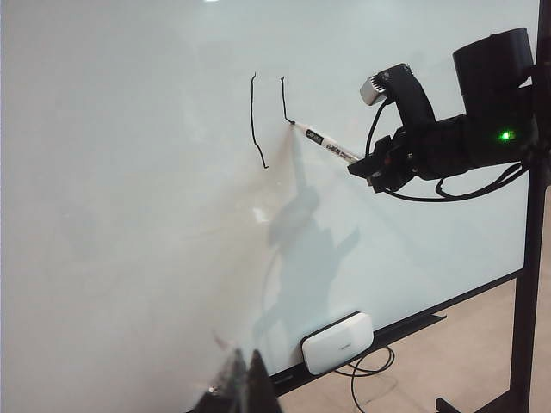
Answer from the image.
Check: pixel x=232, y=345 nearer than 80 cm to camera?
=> yes
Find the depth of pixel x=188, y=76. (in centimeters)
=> 47.5
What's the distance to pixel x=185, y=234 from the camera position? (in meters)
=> 0.514
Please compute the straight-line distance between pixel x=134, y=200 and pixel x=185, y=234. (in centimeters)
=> 7.7
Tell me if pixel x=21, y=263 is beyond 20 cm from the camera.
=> yes
